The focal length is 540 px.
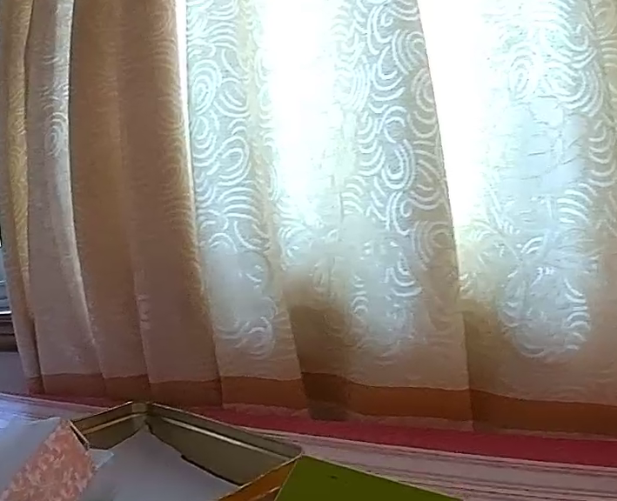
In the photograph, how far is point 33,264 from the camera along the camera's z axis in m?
0.624

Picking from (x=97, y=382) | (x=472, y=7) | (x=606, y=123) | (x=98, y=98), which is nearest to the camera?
(x=606, y=123)

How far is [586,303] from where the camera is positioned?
408 millimetres

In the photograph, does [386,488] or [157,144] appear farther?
[157,144]

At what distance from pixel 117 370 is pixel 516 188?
1.535 ft

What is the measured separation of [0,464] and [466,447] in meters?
0.379

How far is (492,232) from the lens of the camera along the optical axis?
0.453 meters

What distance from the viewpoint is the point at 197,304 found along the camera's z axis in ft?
1.776

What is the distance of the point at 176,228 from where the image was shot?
0.533 m

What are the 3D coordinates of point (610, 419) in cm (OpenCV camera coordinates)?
(27.4, 14.0, 41.0)

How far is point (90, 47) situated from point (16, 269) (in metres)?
0.301

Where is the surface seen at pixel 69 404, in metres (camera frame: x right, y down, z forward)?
(-0.297, 0.169, 0.589)

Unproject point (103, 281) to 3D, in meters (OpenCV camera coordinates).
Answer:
(-0.231, 0.024, 0.575)

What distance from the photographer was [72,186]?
22.43 inches

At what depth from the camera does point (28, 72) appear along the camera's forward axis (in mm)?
604

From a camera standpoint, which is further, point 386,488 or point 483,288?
point 483,288

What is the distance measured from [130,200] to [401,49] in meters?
0.305

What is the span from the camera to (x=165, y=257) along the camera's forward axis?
54.0 cm

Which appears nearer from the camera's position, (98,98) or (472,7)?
(472,7)

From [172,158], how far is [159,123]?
0.040 meters

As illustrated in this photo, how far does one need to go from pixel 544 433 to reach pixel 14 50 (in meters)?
0.796

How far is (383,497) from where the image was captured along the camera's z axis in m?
0.095

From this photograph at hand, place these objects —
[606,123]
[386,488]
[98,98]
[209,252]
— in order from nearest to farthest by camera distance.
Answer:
[386,488] → [606,123] → [209,252] → [98,98]
